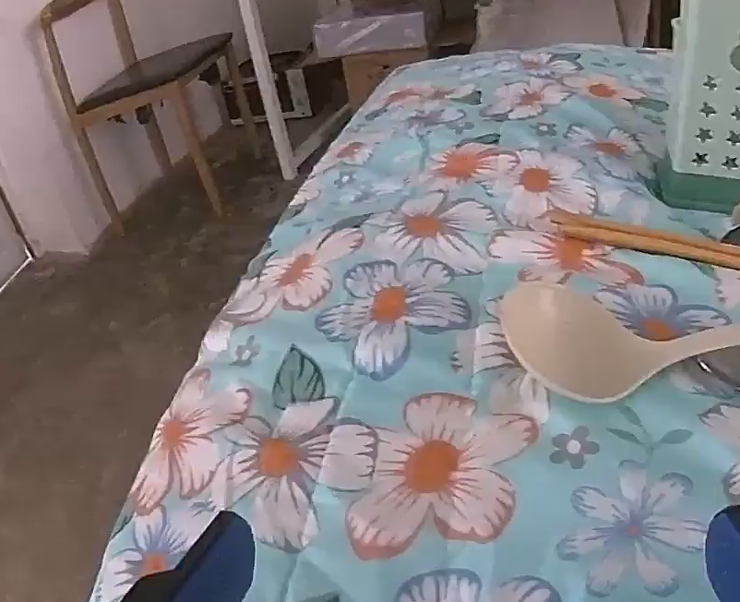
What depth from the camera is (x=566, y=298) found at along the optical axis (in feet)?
0.701

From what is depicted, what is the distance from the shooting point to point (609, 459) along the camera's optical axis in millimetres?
175

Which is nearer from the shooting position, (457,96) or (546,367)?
(546,367)

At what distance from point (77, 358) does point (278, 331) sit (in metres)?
1.094

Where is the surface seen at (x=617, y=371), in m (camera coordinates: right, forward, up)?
(0.094, 0.202, -0.026)

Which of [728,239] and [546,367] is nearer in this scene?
[546,367]

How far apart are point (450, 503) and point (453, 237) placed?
142mm

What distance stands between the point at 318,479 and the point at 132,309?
1176 millimetres

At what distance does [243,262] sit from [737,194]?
3.669ft

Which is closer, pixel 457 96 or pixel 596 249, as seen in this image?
pixel 596 249

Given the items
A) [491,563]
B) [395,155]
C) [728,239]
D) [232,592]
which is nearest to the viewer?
[232,592]

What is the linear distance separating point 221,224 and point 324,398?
1287mm

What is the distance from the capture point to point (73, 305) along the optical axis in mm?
1333

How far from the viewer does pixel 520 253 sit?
270mm

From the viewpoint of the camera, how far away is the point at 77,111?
129.1cm

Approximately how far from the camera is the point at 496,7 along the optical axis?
134.2 centimetres

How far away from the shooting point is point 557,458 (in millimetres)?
181

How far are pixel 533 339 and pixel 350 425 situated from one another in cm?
7.7

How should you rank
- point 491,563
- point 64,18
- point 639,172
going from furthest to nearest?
point 64,18 > point 639,172 > point 491,563

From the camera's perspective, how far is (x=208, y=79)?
155.5 cm

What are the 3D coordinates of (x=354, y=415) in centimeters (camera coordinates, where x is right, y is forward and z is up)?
(-0.6, 21.7, -4.4)

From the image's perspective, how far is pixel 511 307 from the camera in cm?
20.2

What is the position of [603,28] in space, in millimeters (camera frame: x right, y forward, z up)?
(620, 1384, 797)
